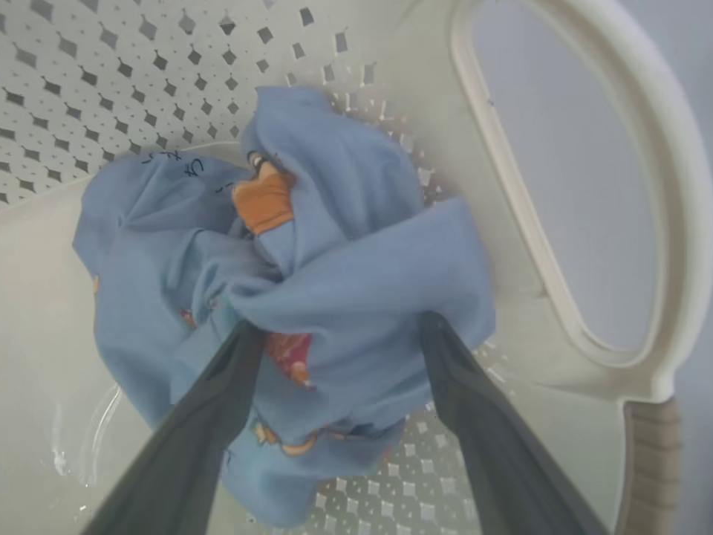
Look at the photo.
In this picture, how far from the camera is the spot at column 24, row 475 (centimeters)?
I'd estimate 17 cm.
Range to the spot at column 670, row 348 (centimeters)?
The spot at column 670, row 348 sits about 8 cm away.
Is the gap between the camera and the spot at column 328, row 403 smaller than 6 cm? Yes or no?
no
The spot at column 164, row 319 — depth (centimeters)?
Looks like 11 cm.
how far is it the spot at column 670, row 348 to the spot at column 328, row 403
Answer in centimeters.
The distance is about 9 cm.
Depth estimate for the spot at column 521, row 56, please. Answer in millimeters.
That's 268 mm.
